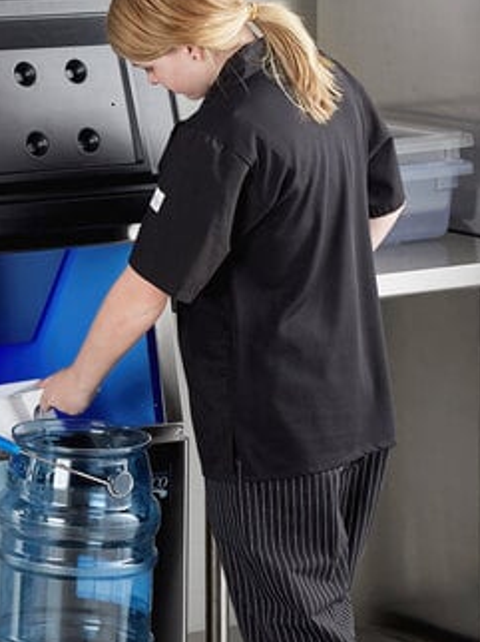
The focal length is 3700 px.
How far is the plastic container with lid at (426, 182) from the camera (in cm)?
716.5
